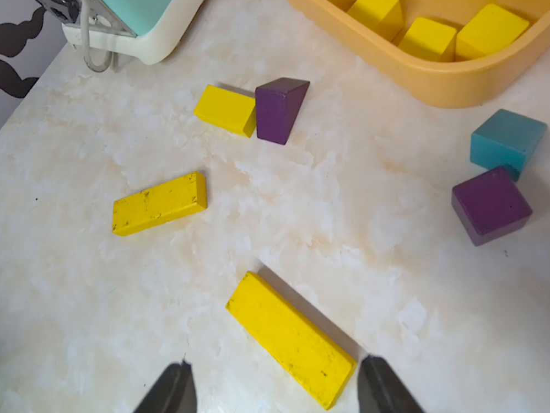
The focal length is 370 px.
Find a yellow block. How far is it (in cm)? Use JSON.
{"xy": [301, 348], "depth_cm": 23.2}
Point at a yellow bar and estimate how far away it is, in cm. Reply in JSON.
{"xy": [224, 109], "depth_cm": 32.9}
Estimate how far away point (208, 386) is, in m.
0.26
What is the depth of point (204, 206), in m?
0.31
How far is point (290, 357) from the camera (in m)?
0.23
